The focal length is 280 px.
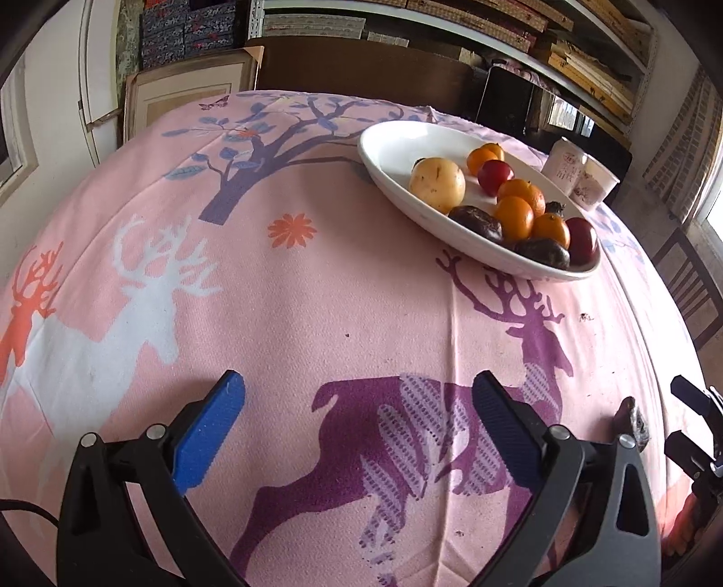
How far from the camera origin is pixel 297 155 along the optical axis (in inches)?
9.62

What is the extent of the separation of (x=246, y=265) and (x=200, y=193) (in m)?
0.098

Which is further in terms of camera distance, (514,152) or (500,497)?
(514,152)

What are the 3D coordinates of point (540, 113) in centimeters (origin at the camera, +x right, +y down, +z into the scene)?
(165.0, -166.6, 169.0)

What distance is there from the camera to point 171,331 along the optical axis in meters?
0.119

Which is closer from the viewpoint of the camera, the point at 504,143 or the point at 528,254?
the point at 528,254

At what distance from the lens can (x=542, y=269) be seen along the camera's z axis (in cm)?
14.3

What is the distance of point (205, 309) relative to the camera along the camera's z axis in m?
0.131

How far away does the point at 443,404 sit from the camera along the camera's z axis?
0.399 feet

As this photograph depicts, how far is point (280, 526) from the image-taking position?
0.078 m

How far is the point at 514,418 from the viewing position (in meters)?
0.075

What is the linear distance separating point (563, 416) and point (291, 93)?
1.914 feet

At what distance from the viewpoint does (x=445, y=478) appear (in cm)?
9.9

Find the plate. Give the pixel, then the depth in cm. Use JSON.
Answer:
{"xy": [393, 149], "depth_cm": 25.3}

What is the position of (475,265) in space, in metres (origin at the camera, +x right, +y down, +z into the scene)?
(0.084, -0.022, 0.185)

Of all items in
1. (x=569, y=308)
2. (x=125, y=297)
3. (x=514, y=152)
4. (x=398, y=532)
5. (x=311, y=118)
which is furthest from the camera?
(x=514, y=152)

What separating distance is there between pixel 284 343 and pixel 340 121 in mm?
338

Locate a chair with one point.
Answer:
(692, 289)

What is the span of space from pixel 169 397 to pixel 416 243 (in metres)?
0.175
